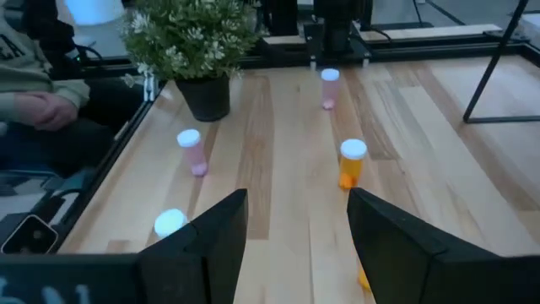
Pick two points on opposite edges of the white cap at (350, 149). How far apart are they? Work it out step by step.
Actual size ≈ 2.7 cm
Edge pixels: (340, 149), (366, 149)
Size in the image = 366 − 340 = 26 px
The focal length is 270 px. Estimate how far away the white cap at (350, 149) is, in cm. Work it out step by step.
Depth = focal length × actual size ÷ size in the image = 270 × 2.7 ÷ 26 = 28.0 cm
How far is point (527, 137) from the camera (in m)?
0.374
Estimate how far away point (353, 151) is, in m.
0.291
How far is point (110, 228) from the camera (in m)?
0.313
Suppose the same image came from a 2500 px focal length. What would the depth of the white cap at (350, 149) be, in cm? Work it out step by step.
Depth = focal length × actual size ÷ size in the image = 2500 × 2.7 ÷ 26 = 259.6 cm
